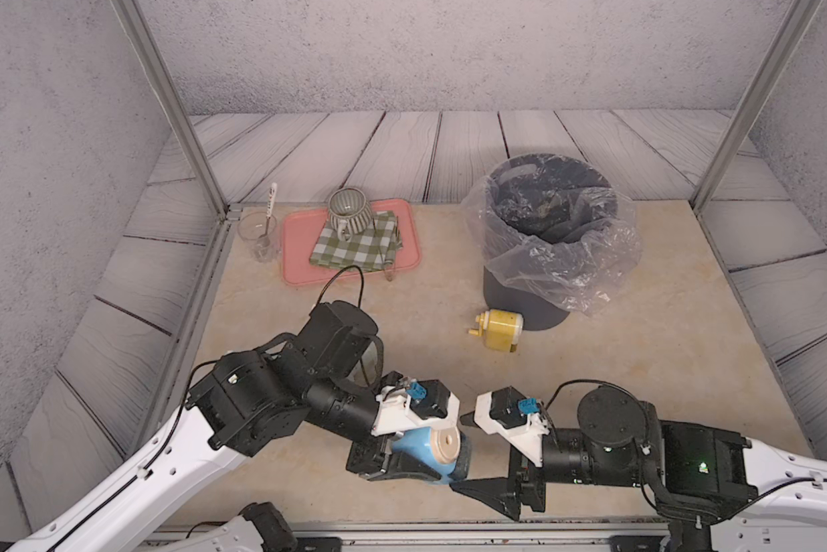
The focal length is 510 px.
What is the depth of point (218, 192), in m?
1.230
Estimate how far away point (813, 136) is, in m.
0.905
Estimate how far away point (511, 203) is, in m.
0.957
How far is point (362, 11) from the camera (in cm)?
92.3
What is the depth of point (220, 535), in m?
0.605
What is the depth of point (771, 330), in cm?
101.3
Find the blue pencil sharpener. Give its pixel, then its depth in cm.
(439, 447), 55.6 cm
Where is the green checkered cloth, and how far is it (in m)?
(377, 247), 1.132 m
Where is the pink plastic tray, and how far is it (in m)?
(302, 228), 1.188 m
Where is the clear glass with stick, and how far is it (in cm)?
(260, 227), 112.6 cm
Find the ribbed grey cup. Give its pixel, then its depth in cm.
(350, 216), 111.2 cm
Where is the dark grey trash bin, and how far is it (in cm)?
(548, 218), 97.4 cm
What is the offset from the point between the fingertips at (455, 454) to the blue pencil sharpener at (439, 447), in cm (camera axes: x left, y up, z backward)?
2.0, 2.4, 3.9
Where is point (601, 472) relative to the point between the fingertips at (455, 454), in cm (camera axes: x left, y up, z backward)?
-14.5, 1.5, 7.9
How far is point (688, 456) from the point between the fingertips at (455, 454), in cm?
24.8
